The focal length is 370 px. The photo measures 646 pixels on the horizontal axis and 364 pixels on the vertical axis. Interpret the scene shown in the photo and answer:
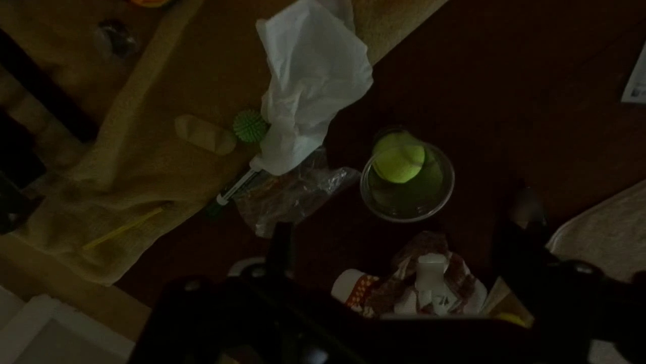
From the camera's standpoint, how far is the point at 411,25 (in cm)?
39.6

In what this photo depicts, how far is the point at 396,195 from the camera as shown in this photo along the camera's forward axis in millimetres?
425

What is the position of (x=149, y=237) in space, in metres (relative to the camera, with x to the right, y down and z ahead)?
(-0.241, 0.072, 0.505)

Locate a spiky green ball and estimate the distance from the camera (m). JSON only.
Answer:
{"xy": [249, 126], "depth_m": 0.427}

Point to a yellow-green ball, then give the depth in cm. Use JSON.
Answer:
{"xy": [398, 157], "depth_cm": 41.0}

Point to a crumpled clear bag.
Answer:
(298, 195)

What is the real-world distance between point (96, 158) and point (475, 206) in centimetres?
48.4

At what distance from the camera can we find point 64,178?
0.453m

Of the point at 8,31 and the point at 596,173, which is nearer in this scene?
the point at 8,31

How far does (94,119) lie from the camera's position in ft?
1.401

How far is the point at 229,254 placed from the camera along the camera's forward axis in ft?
1.875

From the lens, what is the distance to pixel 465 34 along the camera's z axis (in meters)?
0.408

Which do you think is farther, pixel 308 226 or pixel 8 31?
pixel 308 226

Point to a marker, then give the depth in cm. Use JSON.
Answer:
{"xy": [235, 190], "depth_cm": 46.6}

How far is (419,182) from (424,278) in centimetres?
15.4

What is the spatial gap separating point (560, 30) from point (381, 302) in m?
0.388

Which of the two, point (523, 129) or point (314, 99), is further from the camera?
point (523, 129)

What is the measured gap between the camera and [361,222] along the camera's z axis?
533mm

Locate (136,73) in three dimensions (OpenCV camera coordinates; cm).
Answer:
(-20.1, -11.8, 39.3)

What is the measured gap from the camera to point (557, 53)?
0.415 m

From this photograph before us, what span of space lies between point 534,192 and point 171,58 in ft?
1.576

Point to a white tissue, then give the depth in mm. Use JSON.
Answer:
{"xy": [318, 86], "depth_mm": 397}
